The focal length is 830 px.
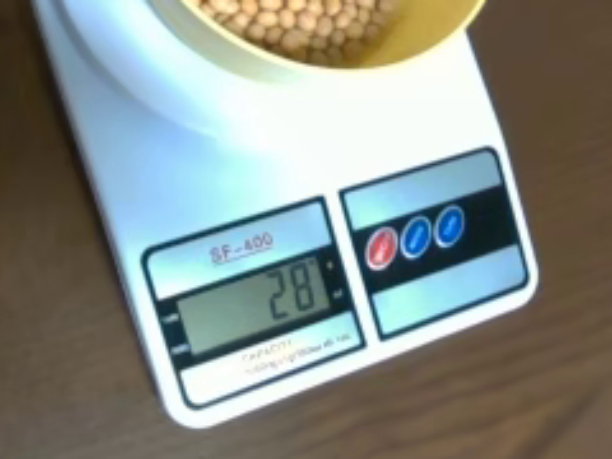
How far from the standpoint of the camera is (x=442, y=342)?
321mm

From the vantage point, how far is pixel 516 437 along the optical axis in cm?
32.4

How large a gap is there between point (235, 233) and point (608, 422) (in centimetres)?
17.8

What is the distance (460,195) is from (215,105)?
101 mm

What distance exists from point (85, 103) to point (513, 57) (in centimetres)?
18.4

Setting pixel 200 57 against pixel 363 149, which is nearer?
pixel 200 57

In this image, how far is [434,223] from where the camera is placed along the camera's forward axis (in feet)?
1.005

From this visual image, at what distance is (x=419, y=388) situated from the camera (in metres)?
0.314

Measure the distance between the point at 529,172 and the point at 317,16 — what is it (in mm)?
125

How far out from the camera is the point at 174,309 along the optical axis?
10.54 inches

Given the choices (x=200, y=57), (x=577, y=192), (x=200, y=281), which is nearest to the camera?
(x=200, y=57)

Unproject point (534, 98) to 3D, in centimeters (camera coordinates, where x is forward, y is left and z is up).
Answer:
(35.6, -9.5, 5.5)

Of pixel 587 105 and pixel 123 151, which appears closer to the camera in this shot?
pixel 123 151

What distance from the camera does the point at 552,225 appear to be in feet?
1.140

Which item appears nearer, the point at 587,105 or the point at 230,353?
the point at 230,353

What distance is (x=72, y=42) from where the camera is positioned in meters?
0.270

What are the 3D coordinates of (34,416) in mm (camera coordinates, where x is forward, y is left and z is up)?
(265, 89, -61)

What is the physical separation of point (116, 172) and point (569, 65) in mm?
208

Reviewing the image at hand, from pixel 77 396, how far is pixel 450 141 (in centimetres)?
16.1

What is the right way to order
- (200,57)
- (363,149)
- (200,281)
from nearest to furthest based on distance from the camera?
1. (200,57)
2. (200,281)
3. (363,149)

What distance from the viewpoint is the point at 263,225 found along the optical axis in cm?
28.1

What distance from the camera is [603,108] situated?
1.207 ft

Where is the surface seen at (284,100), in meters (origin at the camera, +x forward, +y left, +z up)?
(0.267, 0.007, 0.041)
